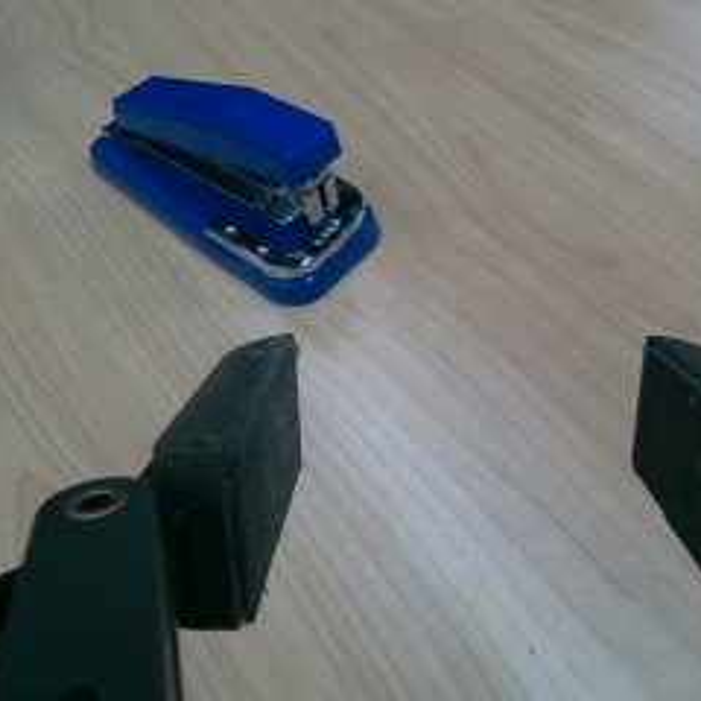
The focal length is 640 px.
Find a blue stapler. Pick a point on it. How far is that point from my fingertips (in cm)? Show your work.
Where the fingertips would meet: pixel (469, 387), depth ≈ 11.2 cm
Blue stapler: pixel (220, 153), depth ≈ 22.8 cm
Forward = object depth − fingertip depth = 22.8 − 11.2 = 11.6 cm
Right of the fingertips ≈ -8.0 cm
Down from the fingertips ≈ -7.7 cm
Straight-line distance = √(forward² + right² + down²) = √(11.6² + (-8.0)² + (-7.7)²) = 16.1 cm
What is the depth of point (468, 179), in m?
0.29
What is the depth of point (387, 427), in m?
0.22
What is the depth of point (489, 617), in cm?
18.5
